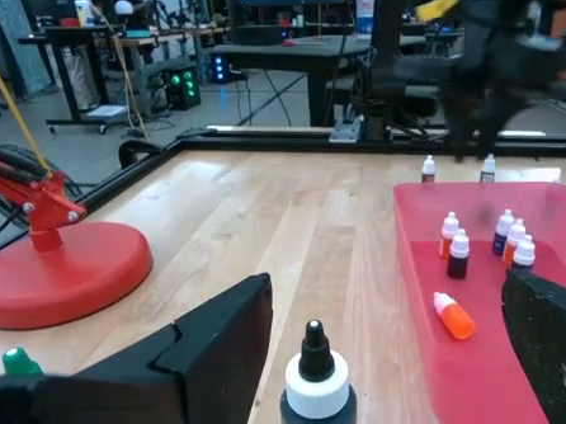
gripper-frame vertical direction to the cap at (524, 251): Down.
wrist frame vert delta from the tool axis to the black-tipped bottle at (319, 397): Down 7.7 cm.
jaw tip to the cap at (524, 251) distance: 32.3 cm.
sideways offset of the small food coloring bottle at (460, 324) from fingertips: Right 8.0 cm.
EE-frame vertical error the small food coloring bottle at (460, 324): Down 14.2 cm.
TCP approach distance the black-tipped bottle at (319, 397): 3.8 cm.
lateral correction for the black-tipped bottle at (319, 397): Left.
